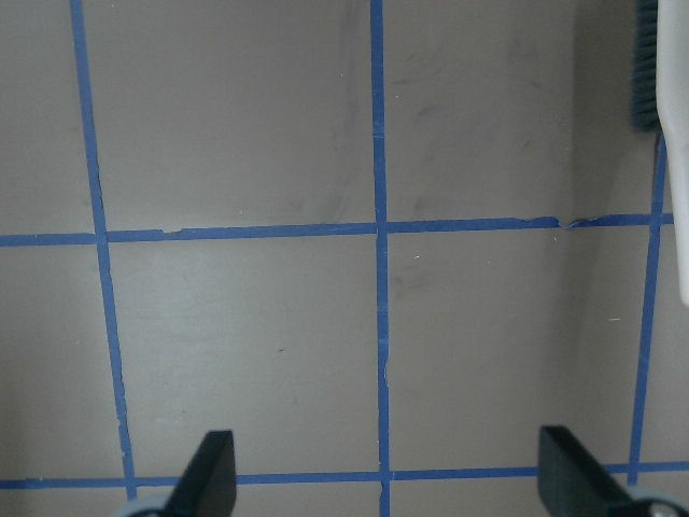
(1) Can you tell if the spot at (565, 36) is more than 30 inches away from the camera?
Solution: no
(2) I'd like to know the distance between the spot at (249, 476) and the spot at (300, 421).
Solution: 3.1 inches
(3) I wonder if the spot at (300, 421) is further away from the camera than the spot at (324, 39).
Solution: yes
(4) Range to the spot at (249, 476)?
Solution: 18.9 inches
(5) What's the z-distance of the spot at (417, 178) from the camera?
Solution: 16.7 inches
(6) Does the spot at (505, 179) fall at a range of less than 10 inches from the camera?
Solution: no
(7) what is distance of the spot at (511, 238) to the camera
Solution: 17.1 inches
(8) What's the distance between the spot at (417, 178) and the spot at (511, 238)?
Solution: 3.9 inches
